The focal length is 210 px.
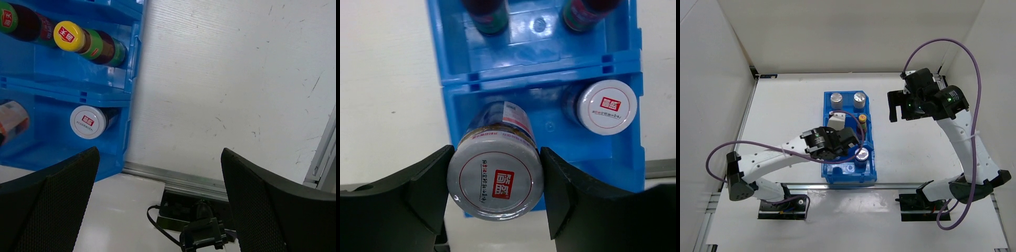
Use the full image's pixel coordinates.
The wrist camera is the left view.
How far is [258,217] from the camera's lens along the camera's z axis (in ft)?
0.291

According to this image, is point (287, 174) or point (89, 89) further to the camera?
point (287, 174)

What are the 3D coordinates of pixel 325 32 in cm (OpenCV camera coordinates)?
(30.5, -18.7, 39.5)

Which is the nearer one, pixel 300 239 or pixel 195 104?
pixel 300 239

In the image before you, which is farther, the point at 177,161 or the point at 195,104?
the point at 177,161

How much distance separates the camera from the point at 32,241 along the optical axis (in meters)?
0.078

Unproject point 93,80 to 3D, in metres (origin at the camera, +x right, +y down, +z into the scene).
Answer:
(-0.160, -0.103, 0.437)

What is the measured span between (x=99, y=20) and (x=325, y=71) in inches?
18.25

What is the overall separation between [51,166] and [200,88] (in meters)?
0.367

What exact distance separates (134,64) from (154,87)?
69mm

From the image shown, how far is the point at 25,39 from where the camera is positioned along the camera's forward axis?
0.329m

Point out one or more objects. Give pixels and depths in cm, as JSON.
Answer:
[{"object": "metal rail", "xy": [173, 178], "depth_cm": 48.7}, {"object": "bin", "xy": [133, 78], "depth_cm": 38.7}]

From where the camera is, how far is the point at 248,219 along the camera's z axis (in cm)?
9.9

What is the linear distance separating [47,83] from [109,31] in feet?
0.526

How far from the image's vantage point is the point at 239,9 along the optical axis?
392 mm

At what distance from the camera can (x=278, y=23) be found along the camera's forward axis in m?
0.395

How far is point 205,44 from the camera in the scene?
41.1 cm

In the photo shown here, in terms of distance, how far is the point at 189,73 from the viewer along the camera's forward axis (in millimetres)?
426
